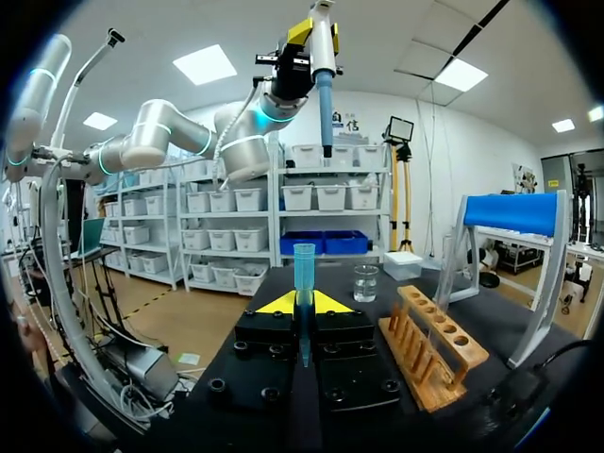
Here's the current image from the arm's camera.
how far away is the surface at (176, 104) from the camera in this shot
Approx. 7.1ft
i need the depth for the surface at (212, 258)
Approx. 7.7ft
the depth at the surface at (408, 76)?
Approx. 5.8ft
